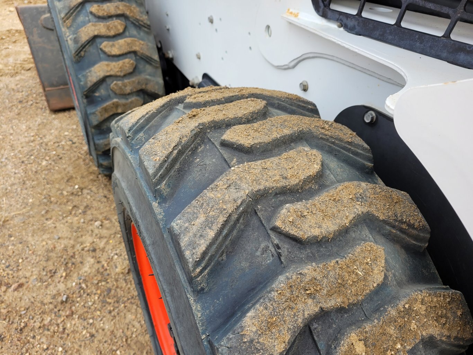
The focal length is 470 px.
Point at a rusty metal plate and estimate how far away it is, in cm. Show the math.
Pixel: (46, 55)
Edge pixels: (31, 6), (63, 109)
Span in pixels = √((63 − 31)² + (109 − 6)²) = 108 px
Physical span ≈ 45.0 cm
Distance = focal length × physical span ÷ span in pixels = 470 × 45.0 ÷ 108 = 195.8 cm
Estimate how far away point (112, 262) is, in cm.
142.6
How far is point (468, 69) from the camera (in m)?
0.73
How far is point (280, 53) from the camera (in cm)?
105.7
